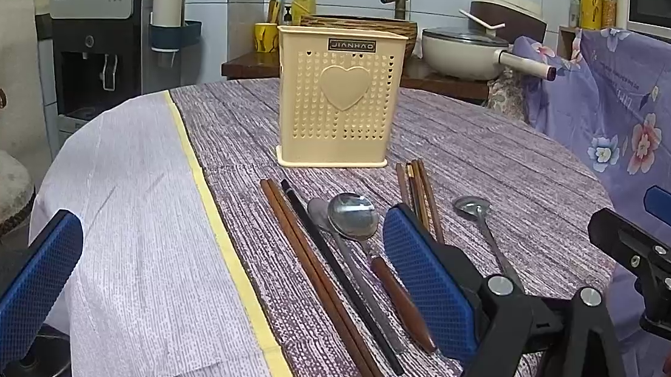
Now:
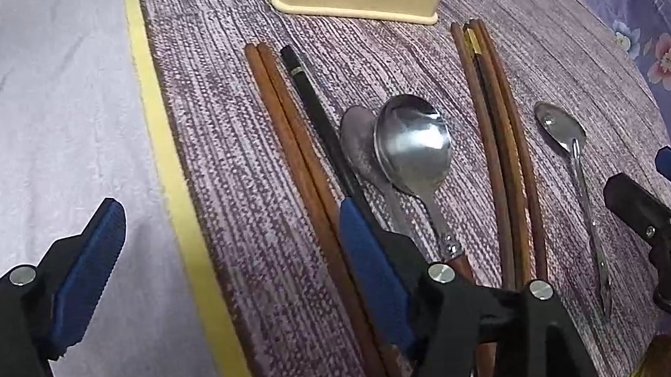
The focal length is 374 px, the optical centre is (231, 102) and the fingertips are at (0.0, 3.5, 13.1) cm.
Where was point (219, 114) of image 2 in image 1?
[245, 209]
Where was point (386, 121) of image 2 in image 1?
[334, 203]
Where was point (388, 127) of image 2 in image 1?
[334, 205]
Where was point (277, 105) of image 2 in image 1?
[277, 205]
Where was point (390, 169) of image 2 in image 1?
[336, 226]
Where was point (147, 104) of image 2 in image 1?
[205, 204]
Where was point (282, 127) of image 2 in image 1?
[279, 213]
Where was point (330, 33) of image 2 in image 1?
[312, 175]
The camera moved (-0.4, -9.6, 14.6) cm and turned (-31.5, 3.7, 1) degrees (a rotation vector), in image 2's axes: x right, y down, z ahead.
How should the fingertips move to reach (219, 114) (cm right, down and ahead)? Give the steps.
Same point in image 1: (245, 209)
Lens distortion: small
Corrected for the turn = (245, 209) rotated by (31.5, -3.7, -1) degrees = (220, -2)
Disparity in y = -2 - 114 = -116 px
Pixels from centre = -2 - 102 = -104 px
Depth = (focal length * move down - pixels from centre * move ahead) / disparity = (374 * (-9.6) - (-104) * 14.6) / (-116) = (-3590.4 - (-1518.4)) / (-116) = -2072 / (-116) = 17.9 cm
Right of the camera = (x - centre x) * depth / focal length = (219 - 231) * 17.9 / 374 = -0.6 cm
Down from the camera = (y - centre y) * depth / focal length = (114 - 102) * 17.9 / 374 = 0.6 cm
From the fingertips = (right, down, depth) - fingertips = (-0.6, 0.6, 17.9) - (0.0, 3.5, 13.1) = (-0.6, -2.9, 4.8) cm
If I closed now, would that point be between the fingertips? no
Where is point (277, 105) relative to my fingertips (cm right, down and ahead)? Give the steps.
Same point in image 1: (277, 205)
Lens distortion: small
Corrected for the turn = (277, 205) rotated by (31.5, -3.7, -1) degrees = (252, -7)
Disparity in y = -7 - 105 = -112 px
Pixels from centre = -7 - 102 = -109 px
Depth = (focal length * move down - pixels from centre * move ahead) / disparity = (374 * (-9.6) - (-109) * 14.6) / (-112) = (-3590.4 - (-1591.4)) / (-112) = -1999 / (-112) = 17.8 cm
Right of the camera = (x - centre x) * depth / focal length = (277 - 231) * 17.8 / 374 = 2.2 cm
Down from the camera = (y - centre y) * depth / focal length = (105 - 102) * 17.8 / 374 = 0.1 cm
From the fingertips = (right, down, depth) - fingertips = (2.2, 0.1, 17.8) - (0.0, 3.5, 13.1) = (2.2, -3.4, 4.7) cm
If I closed now, would that point be between the fingertips? no
